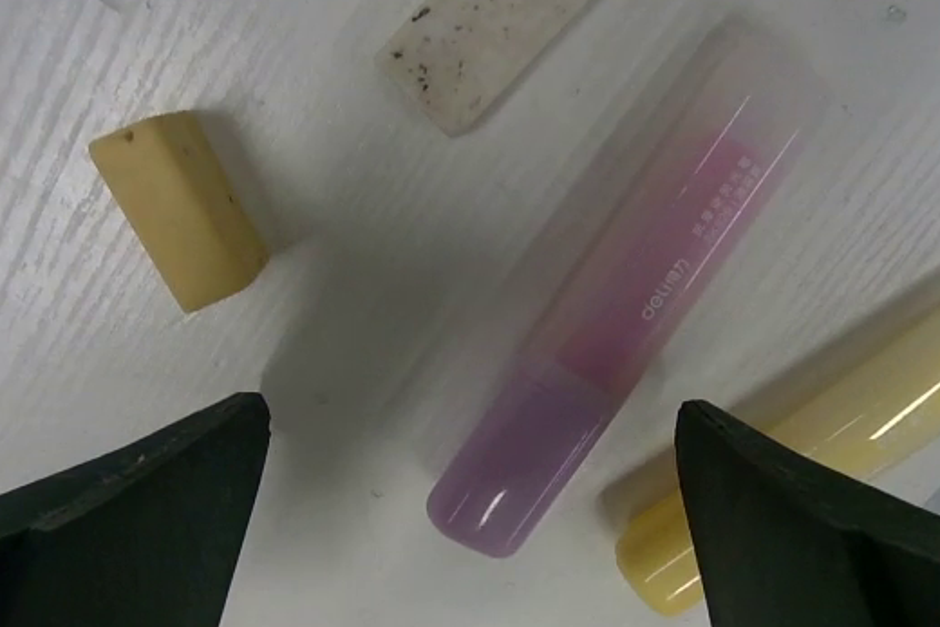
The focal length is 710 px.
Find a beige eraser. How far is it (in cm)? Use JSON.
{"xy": [165, 176], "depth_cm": 11.4}
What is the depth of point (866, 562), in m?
0.07
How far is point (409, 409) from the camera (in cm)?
15.4
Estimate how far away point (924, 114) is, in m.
0.14
